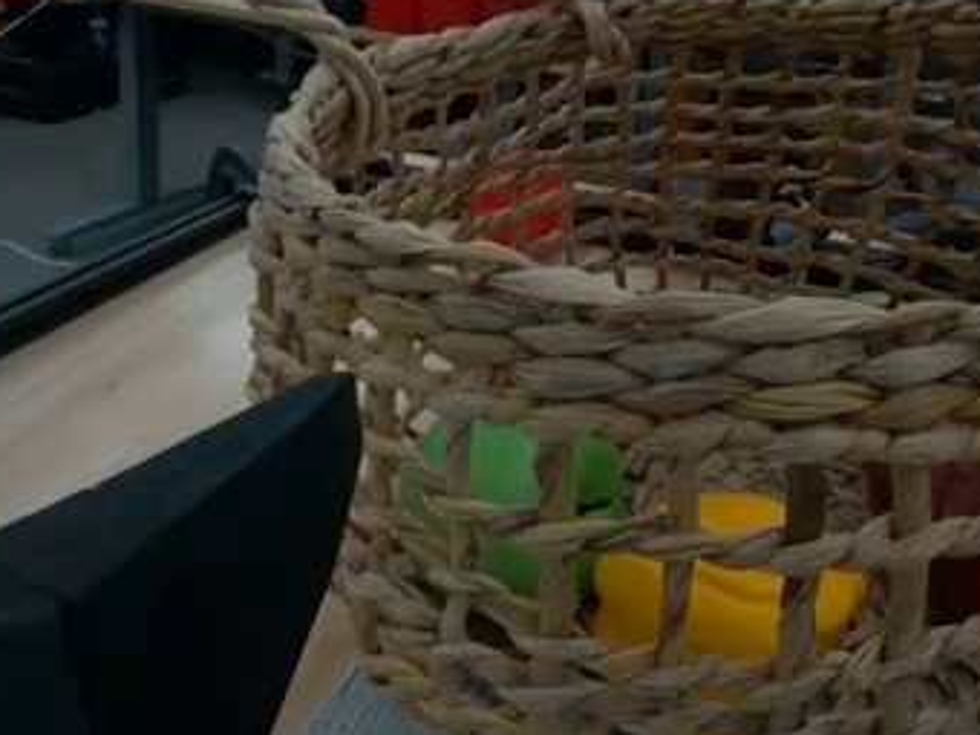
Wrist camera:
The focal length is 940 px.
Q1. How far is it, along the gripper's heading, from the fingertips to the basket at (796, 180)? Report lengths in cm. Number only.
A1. 28.5

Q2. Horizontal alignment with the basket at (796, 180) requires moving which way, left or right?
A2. right

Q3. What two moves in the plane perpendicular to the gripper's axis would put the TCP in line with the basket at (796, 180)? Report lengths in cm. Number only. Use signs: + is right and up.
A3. [6.5, -4.8]

